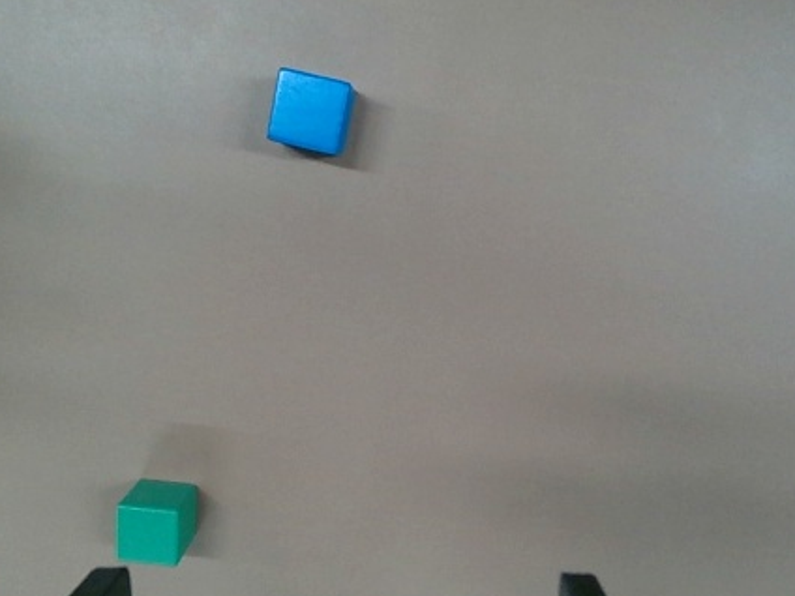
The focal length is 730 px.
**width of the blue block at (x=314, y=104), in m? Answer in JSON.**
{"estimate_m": 0.05}

